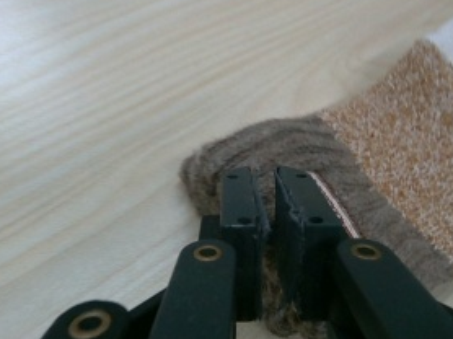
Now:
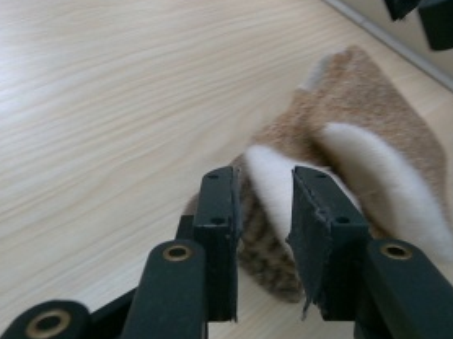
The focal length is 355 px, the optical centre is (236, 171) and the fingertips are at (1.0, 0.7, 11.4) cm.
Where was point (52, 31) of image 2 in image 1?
out of view
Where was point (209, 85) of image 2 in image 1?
[256, 38]
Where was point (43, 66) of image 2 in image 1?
[43, 23]
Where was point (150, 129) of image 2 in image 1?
[187, 101]
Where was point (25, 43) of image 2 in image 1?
out of view
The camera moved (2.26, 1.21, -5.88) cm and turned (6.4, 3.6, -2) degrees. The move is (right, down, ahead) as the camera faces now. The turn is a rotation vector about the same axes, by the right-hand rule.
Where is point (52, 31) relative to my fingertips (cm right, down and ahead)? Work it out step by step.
Same point in image 1: out of view, so can't triangulate
Estimated depth ~ 28.6 cm
Right of the camera = (x - centre x) * depth / focal length = (52 - 236) * 28.6 / 355 = -14.8 cm
Down from the camera = (y - centre y) * depth / focal length = (31 - 171) * 28.6 / 355 = -11.3 cm
Offset = (right, down, depth) - fingertips = (-14.8, -11.3, 28.6) - (1.0, 0.7, 11.4) = (-15.8, -12.0, 17.2) cm
Would closing now pinch that exact spot? no
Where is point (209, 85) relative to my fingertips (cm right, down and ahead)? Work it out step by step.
Same point in image 1: (256, 38)
Lens distortion: small
Corrected for the turn = (256, 38) rotated by (-6.4, -3.6, 2) degrees = (237, 82)
Shift in x = 237 - 209 = 28 px
Pixels from centre = 237 - 236 = 1 px
Depth = (focal length * move right - pixels from centre * move ahead) / shift = (355 * 2.26 - 1 * (-5.88)) / 28 = (802.3 - (-5.88)) / 28 = 808.18 / 28 = 28.9 cm
Right of the camera = (x - centre x) * depth / focal length = (209 - 236) * 28.9 / 355 = -2.2 cm
Down from the camera = (y - centre y) * depth / focal length = (85 - 171) * 28.9 / 355 = -7.0 cm
Offset = (right, down, depth) - fingertips = (-2.2, -7.0, 28.9) - (1.0, 0.7, 11.4) = (-3.2, -7.7, 17.5) cm
Would closing now pinch that exact spot? no
